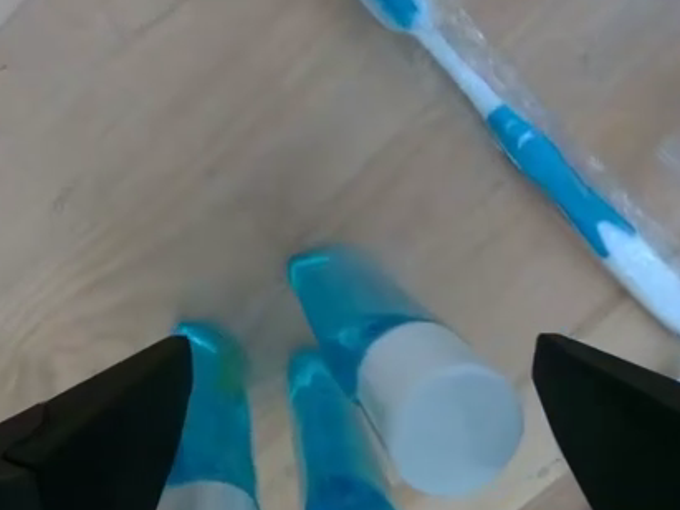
the point at (210, 125) or the point at (232, 489) nearer camera:
The point at (232, 489)
the point at (114, 303) range from camera:
15.4 cm
the point at (665, 76) camera range:
16.9 cm
point-to-point distance the point at (210, 125)–the point at (665, 76):
13.9 cm
the point at (396, 134) observed depth:
15.7 cm
